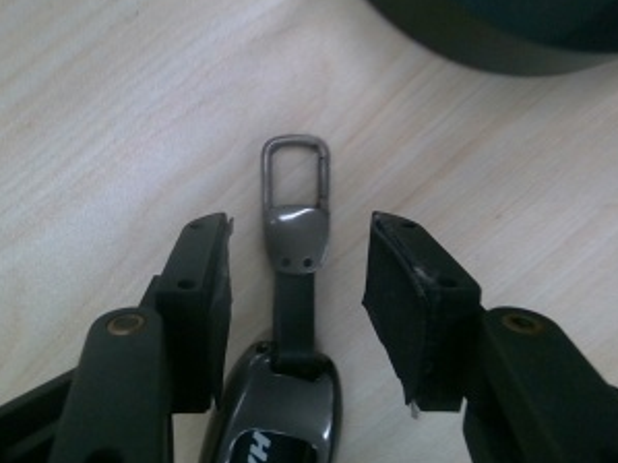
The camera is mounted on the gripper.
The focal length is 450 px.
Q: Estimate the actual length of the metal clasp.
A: 1.7 inches
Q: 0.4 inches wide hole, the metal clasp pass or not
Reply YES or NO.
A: NO
